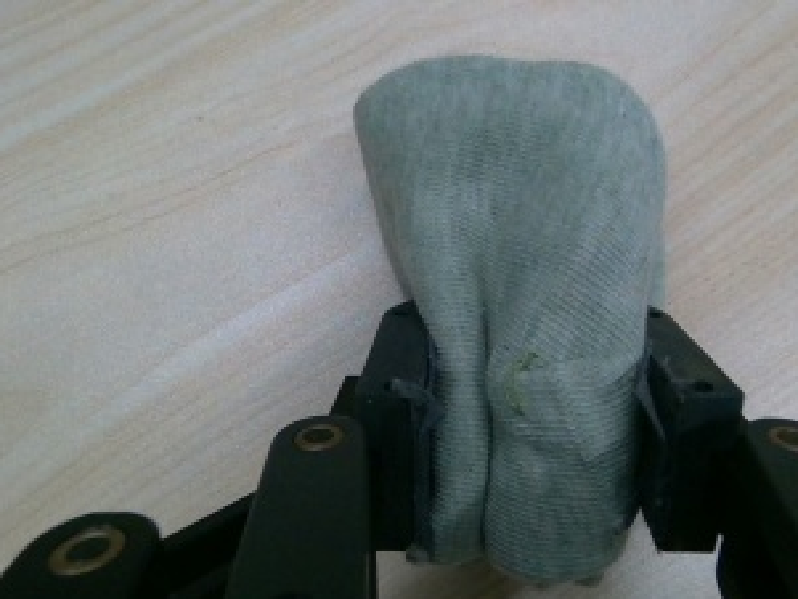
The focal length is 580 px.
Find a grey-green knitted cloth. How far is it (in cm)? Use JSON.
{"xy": [513, 152], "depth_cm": 8.7}
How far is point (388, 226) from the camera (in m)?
0.096
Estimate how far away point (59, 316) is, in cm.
11.9
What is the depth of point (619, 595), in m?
0.108
